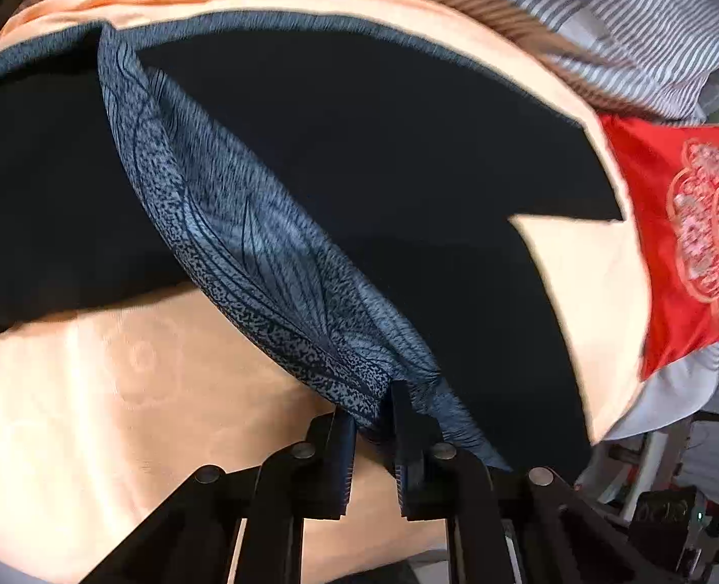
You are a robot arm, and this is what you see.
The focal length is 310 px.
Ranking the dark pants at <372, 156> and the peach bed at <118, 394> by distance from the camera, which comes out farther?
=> dark pants
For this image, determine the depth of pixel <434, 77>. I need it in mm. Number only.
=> 179
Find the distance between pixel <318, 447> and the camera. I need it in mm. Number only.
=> 81
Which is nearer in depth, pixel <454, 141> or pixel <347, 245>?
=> pixel <347, 245>
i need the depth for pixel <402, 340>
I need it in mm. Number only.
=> 147
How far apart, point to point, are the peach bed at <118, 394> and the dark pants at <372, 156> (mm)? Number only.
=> 165
